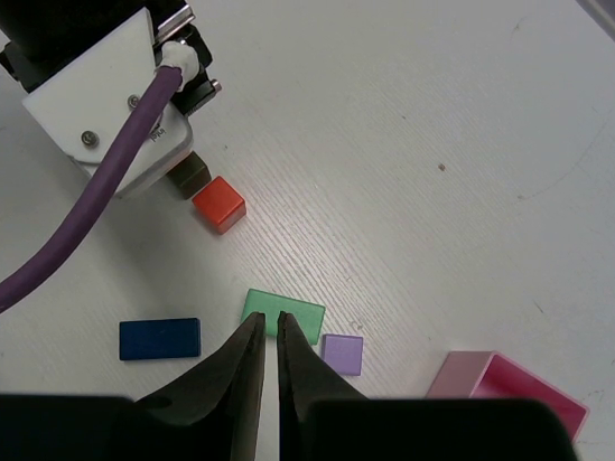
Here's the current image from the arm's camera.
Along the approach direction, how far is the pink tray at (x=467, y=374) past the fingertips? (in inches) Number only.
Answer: 2.3
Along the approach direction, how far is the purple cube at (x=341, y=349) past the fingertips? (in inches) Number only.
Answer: 3.5
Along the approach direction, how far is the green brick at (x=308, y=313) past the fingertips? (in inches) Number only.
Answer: 4.0
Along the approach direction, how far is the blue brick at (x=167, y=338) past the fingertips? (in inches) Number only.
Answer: 3.6
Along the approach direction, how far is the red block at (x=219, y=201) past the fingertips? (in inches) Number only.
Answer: 6.9
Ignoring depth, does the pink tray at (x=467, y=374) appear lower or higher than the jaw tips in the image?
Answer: lower
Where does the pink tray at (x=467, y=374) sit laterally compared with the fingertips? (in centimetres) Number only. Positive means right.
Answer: 12.9
